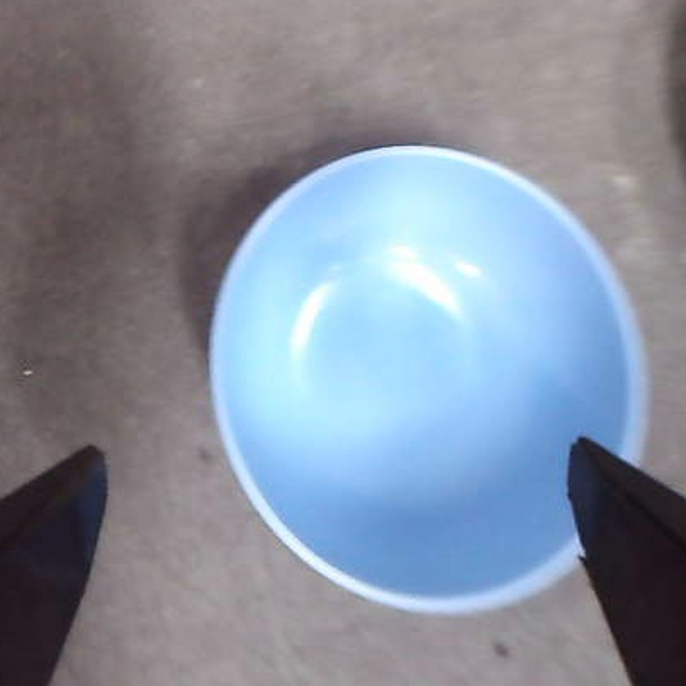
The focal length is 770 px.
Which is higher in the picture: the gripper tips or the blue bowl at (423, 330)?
The blue bowl at (423, 330) is higher in the picture.

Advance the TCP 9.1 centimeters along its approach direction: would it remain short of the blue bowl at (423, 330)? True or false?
True.

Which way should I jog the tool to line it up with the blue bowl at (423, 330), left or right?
Right, judging by the image.

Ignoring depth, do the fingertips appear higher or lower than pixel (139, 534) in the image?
The fingertips are higher in the image.

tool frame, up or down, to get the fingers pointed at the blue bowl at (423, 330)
Move down.

